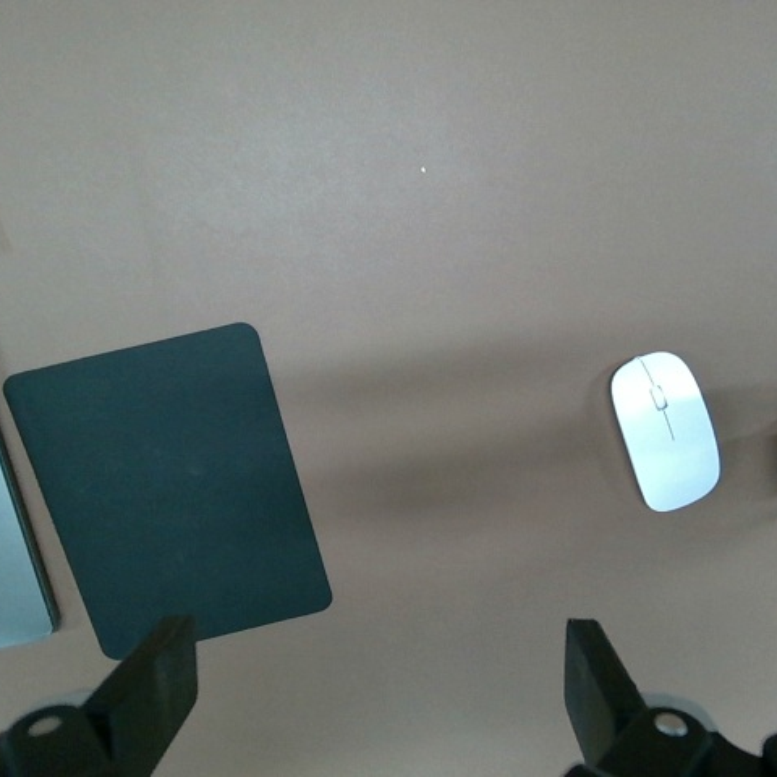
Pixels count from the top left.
How big is the sideways gap from the hand to the mouse, and which way, in mm?
164 millimeters to the right, approximately.
How much more forward travel do the fingers need to be level with the mouse, in mm?
Roughly 253 millimeters.
